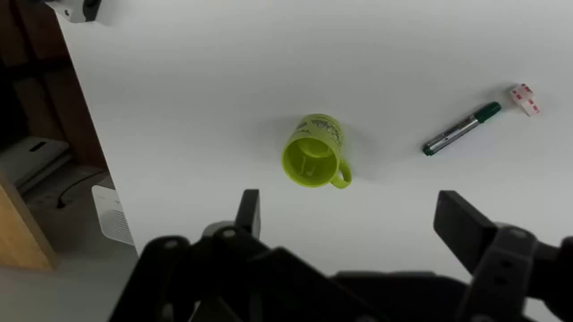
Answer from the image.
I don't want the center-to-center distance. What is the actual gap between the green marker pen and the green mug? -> 0.118 m
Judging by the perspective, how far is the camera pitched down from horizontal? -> 58°
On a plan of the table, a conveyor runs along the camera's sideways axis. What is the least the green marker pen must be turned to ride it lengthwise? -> 45°
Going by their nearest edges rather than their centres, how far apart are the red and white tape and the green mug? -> 0.229 m
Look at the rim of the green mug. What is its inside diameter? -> 0.083 m
